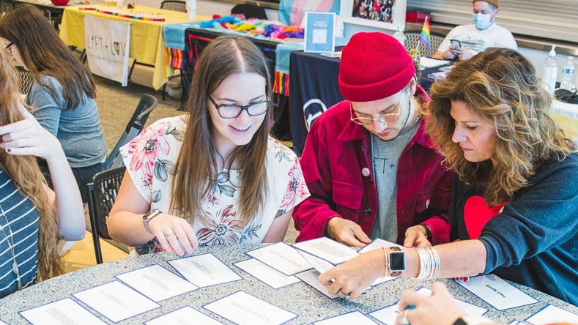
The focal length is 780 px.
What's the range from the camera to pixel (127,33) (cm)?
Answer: 576.9
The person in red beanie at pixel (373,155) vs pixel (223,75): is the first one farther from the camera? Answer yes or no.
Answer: yes
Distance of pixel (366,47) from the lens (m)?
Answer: 1.915
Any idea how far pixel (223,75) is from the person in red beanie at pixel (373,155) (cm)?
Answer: 54.1
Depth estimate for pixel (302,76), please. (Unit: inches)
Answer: 177.7
